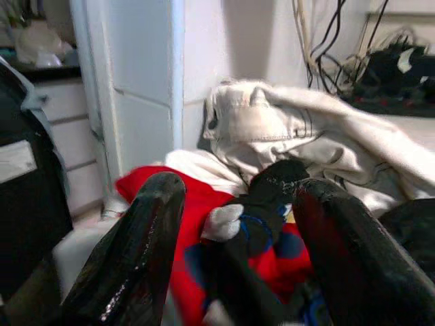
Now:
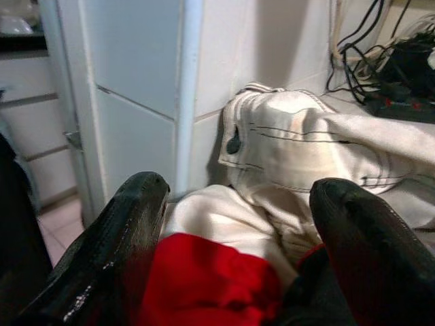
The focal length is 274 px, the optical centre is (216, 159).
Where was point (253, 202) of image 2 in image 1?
[226, 161]
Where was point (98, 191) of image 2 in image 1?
[116, 175]
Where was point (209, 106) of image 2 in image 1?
[195, 96]
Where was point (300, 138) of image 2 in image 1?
[248, 105]
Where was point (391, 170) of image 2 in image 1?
[311, 123]
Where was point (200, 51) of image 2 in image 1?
[183, 55]
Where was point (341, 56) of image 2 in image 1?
[316, 64]
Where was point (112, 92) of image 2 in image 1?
[126, 92]
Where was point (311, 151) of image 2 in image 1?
[256, 113]
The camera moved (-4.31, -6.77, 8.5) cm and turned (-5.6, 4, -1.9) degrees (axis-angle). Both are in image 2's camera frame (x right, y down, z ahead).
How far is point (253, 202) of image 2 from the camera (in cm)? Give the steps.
In image 1: (226, 161)
Lens distortion: small
Corrected for the turn = (226, 161) rotated by (5.6, -4, 1.9) degrees = (207, 134)
Shift in y = 134 - 202 = -68 px
Pixels from centre = 134 - 159 = -25 px
Depth = (focal length * move down - pixels from centre * move ahead) / shift = (274 * (-6.77) - (-25) * 8.5) / (-68) = (-1854.98 - (-212.5)) / (-68) = -1642.48 / (-68) = 24.2 cm
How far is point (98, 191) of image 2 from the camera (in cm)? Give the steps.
In image 1: (116, 175)
Lens distortion: small
Corrected for the turn = (116, 175) rotated by (5.6, -4, 1.9) degrees = (94, 145)
Shift in y = 145 - 191 = -46 px
Pixels from centre = 145 - 159 = -14 px
Depth = (focal length * move down - pixels from centre * move ahead) / shift = (274 * (-6.77) - (-14) * 8.5) / (-46) = (-1854.98 - (-119)) / (-46) = -1735.98 / (-46) = 37.7 cm
